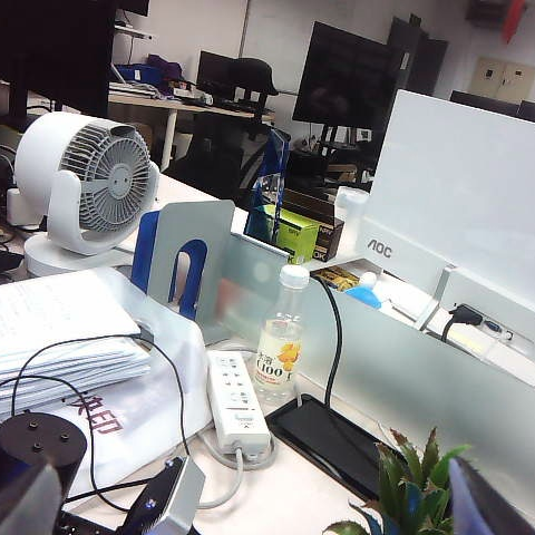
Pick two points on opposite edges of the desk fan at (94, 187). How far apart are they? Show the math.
Actual size ≈ 23.1 cm
Edge pixels: (25, 197), (156, 179)
Size in the image = √((156 - 25)² + (197 - 179)²) = 132 px
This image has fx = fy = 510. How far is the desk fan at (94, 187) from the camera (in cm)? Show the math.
Distance = focal length × actual size / size in the image = 510 × 23.1 / 132 = 89.2 cm
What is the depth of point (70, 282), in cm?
77.4
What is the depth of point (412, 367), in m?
0.716
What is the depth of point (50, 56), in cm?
127.5
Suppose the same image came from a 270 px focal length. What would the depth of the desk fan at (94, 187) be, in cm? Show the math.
Distance = focal length × actual size / size in the image = 270 × 23.1 / 132 = 47.2 cm
